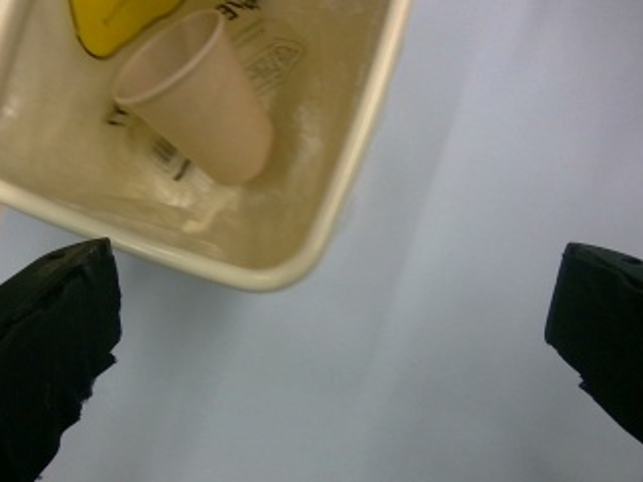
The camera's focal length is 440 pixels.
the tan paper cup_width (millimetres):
63
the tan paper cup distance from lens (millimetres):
225
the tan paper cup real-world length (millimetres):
96
